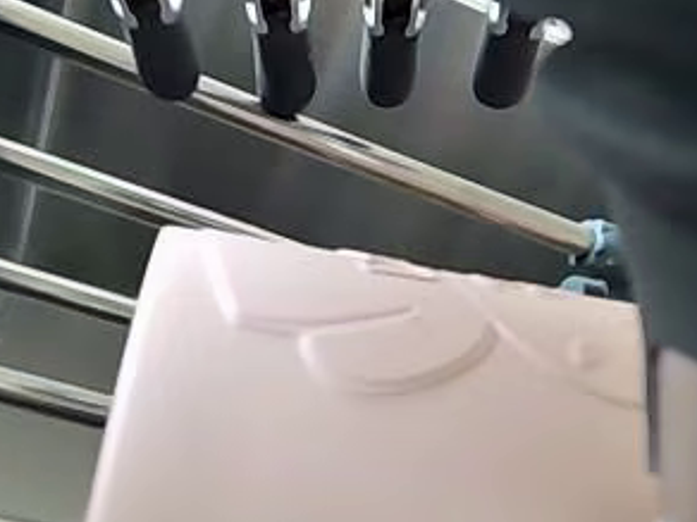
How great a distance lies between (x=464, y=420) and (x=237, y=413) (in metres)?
0.030

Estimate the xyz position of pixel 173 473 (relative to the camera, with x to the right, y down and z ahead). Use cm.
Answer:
(-2.0, 2.4, 8.7)

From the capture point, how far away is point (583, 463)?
0.094m

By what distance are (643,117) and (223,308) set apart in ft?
0.208

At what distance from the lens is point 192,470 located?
0.087m

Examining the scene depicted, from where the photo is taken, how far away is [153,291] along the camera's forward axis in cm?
10.5

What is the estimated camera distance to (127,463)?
8.9 cm

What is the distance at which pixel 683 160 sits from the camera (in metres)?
0.058

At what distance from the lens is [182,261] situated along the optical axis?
108 mm

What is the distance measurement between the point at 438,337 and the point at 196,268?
36mm

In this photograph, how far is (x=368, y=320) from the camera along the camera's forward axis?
107 millimetres

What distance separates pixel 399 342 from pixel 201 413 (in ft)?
0.097

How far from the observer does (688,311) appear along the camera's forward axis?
6.6 cm

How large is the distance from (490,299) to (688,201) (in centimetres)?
5.6

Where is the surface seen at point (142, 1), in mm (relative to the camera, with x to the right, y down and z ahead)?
(-43, -55, 158)

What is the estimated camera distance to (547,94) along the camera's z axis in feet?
0.212

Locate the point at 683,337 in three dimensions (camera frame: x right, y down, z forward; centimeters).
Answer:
(3.1, 0.7, 6.8)
